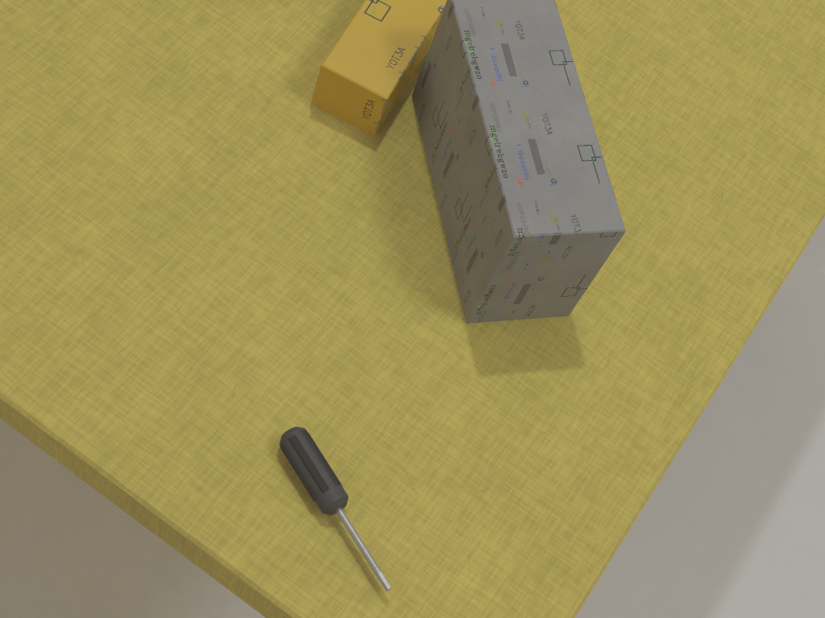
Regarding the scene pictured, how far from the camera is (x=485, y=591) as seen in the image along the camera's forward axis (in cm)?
73.3

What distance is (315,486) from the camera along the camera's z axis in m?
0.724

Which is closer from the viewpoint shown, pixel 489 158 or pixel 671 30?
pixel 489 158

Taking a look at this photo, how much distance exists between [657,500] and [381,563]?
831 mm

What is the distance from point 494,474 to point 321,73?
259 mm

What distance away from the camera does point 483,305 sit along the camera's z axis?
79.2 centimetres

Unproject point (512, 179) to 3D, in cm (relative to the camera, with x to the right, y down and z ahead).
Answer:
(5.3, -6.9, 74.5)

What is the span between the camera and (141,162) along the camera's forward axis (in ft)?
2.664

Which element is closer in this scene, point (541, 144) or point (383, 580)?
point (383, 580)

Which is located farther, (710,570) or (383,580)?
(710,570)

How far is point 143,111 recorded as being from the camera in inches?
32.67

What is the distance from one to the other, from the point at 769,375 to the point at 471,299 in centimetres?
90.8

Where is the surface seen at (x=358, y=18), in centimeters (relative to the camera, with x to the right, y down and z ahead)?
(-3.2, -17.6, 85.1)

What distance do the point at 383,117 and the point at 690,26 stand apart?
0.828ft

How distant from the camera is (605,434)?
2.608 ft

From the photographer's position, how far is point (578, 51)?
3.059 feet

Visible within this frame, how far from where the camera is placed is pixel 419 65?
89.5 centimetres

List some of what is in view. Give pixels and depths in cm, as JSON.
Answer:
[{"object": "box", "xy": [514, 160], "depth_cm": 75.1}]
